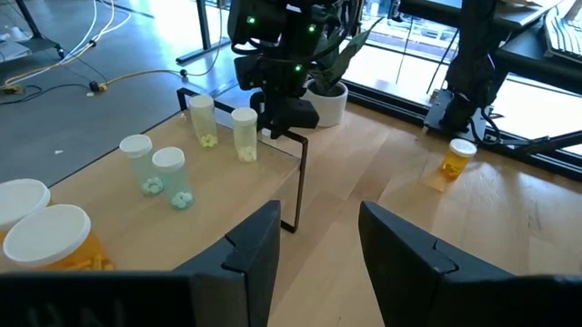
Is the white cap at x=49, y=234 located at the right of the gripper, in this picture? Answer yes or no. no
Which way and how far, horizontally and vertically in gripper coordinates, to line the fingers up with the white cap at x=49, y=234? 17.2 cm to the left, 5.3 cm down
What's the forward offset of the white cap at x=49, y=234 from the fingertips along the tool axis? 6.9 cm
